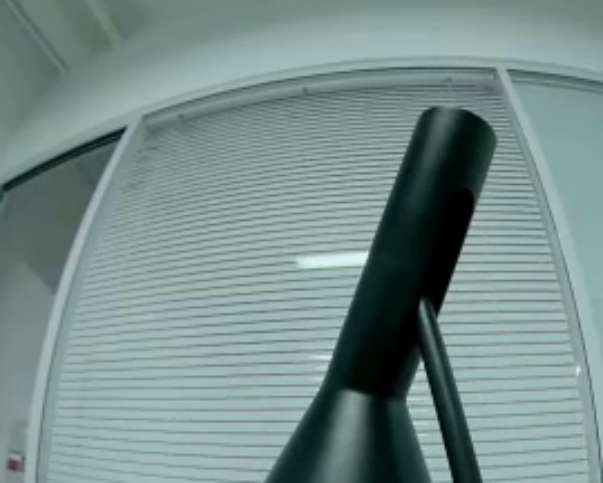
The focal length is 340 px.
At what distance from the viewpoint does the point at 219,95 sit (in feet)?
3.948

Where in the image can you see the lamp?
(380,396)

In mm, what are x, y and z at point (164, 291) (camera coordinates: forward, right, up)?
(786, -321, -103)

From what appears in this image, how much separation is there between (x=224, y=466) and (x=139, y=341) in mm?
352

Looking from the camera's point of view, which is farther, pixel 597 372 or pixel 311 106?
pixel 311 106

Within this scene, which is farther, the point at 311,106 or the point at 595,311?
the point at 311,106

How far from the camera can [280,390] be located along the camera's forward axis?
0.580 metres

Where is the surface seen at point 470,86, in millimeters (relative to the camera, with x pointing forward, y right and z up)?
(998, 488, 513)

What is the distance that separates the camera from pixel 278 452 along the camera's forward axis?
1.678 ft

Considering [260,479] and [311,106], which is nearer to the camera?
[260,479]

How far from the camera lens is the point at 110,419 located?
2.086 ft

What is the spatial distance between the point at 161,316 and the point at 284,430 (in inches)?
15.41

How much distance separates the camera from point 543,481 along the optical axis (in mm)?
361

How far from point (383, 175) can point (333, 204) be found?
0.142m

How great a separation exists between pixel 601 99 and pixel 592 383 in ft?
3.228

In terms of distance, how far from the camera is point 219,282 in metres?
0.756

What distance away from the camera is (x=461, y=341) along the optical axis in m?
0.549

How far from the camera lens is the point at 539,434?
41.1cm
